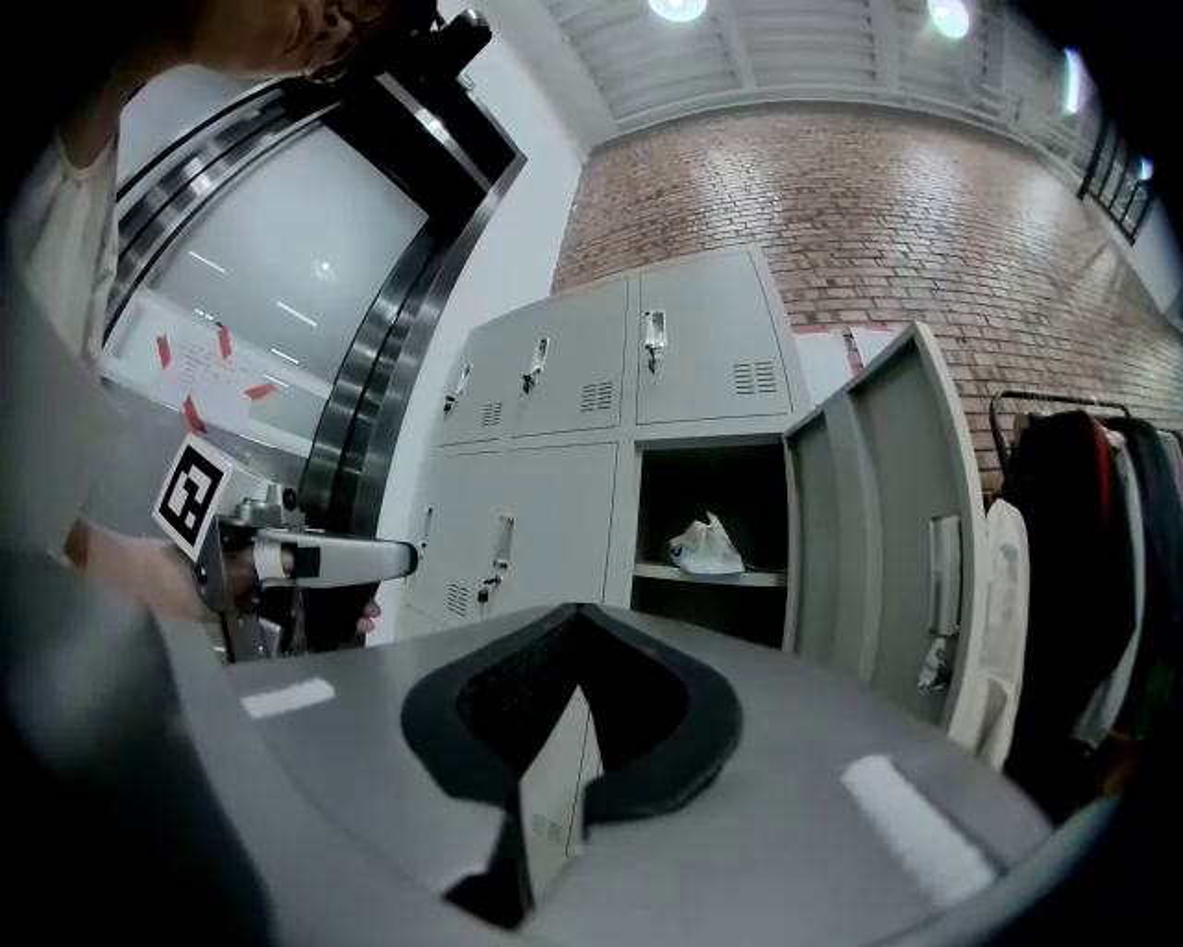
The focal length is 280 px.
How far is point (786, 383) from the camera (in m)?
0.391
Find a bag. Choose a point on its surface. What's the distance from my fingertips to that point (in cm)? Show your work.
Where the fingertips would meet: at (574, 601), depth ≈ 10.7 cm
Bag: at (707, 542), depth ≈ 40.8 cm
Ahead = object depth - fingertip depth = 40.8 - 10.7 = 30.1 cm
Right of the fingertips ≈ 18.5 cm
Down from the fingertips ≈ 6.0 cm
Straight-line distance = √(ahead² + right² + down²) = √(30.1² + 18.5² + 6.0²) = 35.8 cm
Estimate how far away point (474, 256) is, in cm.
87.6
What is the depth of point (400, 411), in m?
0.675
